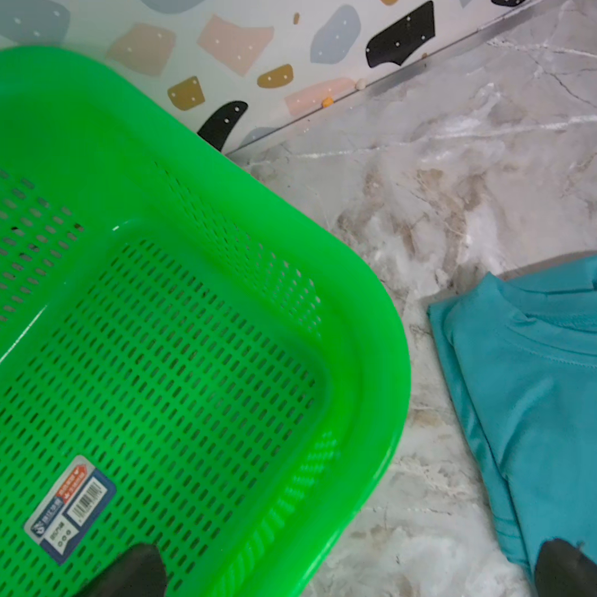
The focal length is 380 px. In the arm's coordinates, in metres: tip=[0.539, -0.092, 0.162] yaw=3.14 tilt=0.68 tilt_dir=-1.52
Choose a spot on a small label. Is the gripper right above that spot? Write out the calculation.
Small label: at (78, 498)
Spot straight below the gripper: (359, 513)
Error right in the picture ≈ -0.178 m
Error up in the picture ≈ -0.008 m, ignoring height (the point only appears above the landing spot because of the viewpoint)
Picture right, in the arm's axes = (cos(yaw), sin(yaw)) = (cos(3.14), sin(3.14)) = (-1.000, 0.002)
Picture up, in the arm's axes = (-sin(yaw), cos(yaw)) = (-0.002, -1.000)
Move = error right * picture right + error up * picture up = -0.178 * (-1.000, 0.002) + (-0.008) * (-0.002, -1.000) = (0.178, 0.008) m
New position = tip + move = (0.539, -0.092) + (0.178, 0.008) = (0.717, -0.084) m
Distance to move = sqrt(0.178^2 + 0.008^2) = 0.178 m
Lined up (within 0.02 m)? 0.178 >= 0.02, so no
